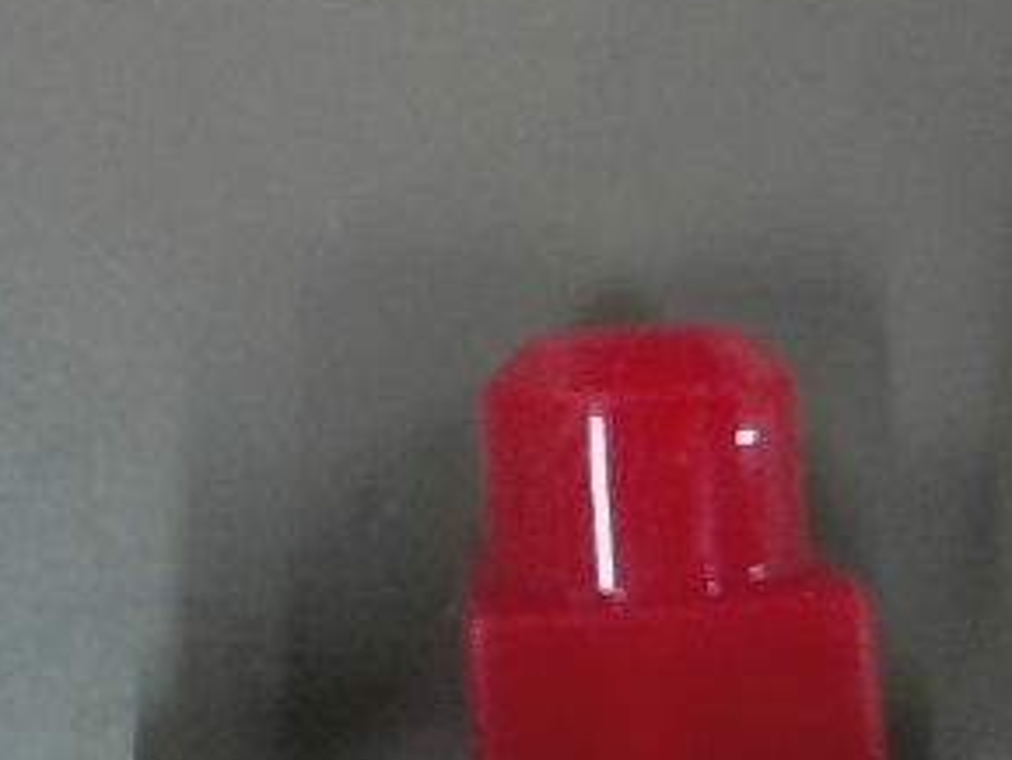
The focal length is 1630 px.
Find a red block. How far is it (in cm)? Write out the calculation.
Location: (674, 688)
Edges: (473, 720), (877, 686)
Apparent size = √((877 - 473)² + (720 - 686)²) = 405 px
True size ≈ 3.1 cm
Distance = focal length × true size / apparent size = 1630 × 3.1 / 405 = 12.5 cm
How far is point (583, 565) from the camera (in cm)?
12.9
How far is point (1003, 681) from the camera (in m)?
0.155
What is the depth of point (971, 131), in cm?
15.2
